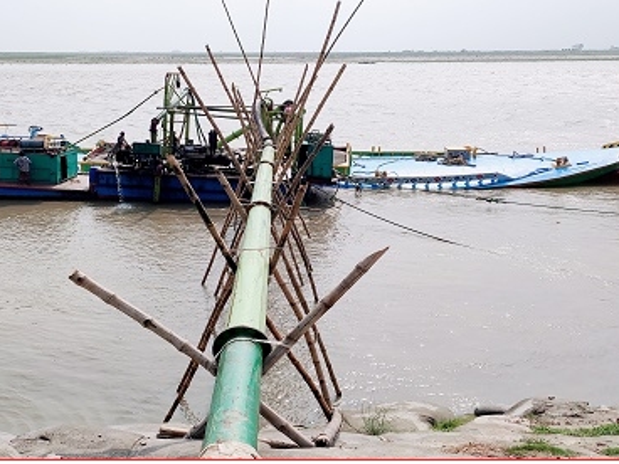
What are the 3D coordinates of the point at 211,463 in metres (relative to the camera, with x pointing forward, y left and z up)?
(3.36, 0.44, -1.04)

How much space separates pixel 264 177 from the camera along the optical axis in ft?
30.8

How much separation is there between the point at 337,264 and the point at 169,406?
7.25 meters

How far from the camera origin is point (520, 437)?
269 inches

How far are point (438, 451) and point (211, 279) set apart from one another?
8.31 meters

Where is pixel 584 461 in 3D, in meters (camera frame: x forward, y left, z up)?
(3.77, -1.34, -1.12)

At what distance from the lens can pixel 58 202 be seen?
20.6 meters

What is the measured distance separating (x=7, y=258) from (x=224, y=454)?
12.9 meters

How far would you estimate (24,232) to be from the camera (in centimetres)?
1729

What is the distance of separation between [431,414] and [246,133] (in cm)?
535

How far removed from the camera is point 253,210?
25.4 feet

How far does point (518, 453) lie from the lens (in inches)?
241

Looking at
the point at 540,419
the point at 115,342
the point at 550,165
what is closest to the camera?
the point at 540,419

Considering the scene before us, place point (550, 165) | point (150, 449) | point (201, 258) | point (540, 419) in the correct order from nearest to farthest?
point (150, 449) < point (540, 419) < point (201, 258) < point (550, 165)

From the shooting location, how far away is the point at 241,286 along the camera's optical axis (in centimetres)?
562

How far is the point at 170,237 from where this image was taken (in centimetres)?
1725

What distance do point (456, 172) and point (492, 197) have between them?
228cm

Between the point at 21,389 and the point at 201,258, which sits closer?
the point at 21,389

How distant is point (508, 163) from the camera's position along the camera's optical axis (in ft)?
85.7

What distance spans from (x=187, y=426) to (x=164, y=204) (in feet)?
46.4

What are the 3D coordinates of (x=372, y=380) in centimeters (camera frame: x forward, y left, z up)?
(961, -80, -189)

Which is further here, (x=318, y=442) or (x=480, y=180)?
(x=480, y=180)

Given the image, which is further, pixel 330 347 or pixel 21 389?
pixel 330 347
